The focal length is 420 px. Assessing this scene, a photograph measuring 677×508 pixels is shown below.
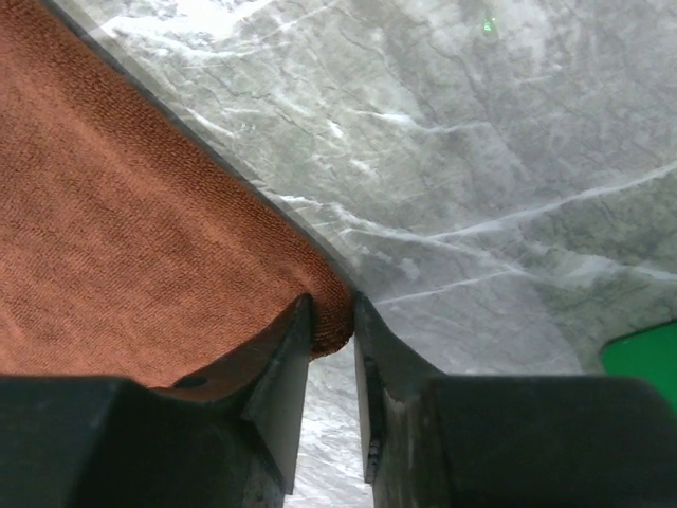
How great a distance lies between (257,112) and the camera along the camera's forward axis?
0.114 meters

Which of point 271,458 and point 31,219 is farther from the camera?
point 31,219

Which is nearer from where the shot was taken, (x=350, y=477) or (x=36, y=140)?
(x=36, y=140)

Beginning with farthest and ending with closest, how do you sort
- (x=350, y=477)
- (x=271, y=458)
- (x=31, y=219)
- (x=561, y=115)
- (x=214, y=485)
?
(x=350, y=477) > (x=31, y=219) > (x=561, y=115) > (x=271, y=458) > (x=214, y=485)

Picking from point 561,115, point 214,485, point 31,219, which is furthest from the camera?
point 31,219

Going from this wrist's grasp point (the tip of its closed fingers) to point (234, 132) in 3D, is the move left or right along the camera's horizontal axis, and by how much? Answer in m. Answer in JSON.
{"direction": "left", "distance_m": 0.027}

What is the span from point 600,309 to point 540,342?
23mm

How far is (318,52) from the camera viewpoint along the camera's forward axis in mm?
103

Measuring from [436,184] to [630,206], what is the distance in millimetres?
55

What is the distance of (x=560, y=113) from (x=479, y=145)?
0.021 meters

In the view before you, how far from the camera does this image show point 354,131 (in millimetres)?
114

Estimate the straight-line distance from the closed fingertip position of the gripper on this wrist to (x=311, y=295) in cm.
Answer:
1.0

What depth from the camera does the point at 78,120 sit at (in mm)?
115

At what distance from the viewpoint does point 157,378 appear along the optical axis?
18.1 centimetres

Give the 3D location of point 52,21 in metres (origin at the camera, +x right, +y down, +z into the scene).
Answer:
(-0.075, -0.059, 0.105)

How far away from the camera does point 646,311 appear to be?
136mm

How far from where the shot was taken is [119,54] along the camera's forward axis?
0.359ft

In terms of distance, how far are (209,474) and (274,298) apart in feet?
0.309

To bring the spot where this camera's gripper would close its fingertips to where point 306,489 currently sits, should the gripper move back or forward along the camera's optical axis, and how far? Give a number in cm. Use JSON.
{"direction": "forward", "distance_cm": 9.2}

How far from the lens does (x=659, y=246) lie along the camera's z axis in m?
0.122

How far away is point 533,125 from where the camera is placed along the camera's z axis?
10.7 cm

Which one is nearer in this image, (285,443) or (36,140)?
(285,443)

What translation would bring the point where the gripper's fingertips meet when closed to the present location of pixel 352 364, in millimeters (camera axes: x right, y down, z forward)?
(8, 28, 21)

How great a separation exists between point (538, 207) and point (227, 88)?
93 millimetres

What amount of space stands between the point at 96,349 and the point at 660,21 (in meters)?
0.215

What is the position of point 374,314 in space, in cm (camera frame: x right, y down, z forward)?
(0.8, 1.8, 11.8)

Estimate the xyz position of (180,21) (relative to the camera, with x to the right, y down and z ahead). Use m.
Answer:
(-0.041, -0.057, 0.103)
